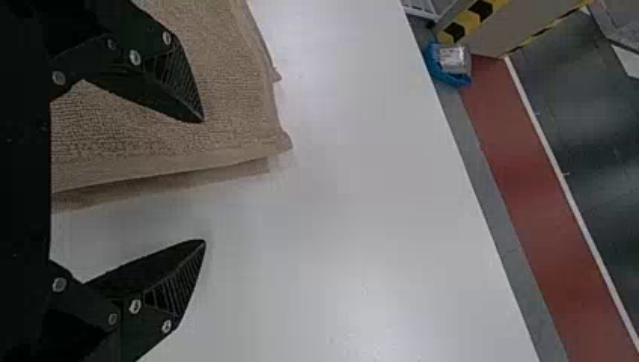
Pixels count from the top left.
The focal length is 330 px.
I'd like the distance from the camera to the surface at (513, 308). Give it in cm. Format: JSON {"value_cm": 33.5}
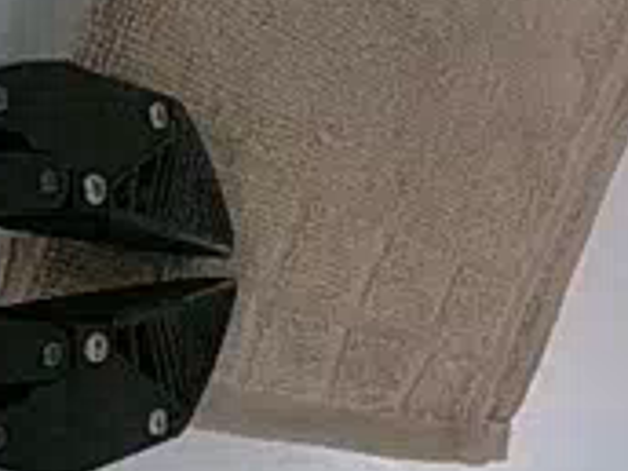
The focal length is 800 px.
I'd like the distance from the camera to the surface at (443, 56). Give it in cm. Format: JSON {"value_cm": 23.0}
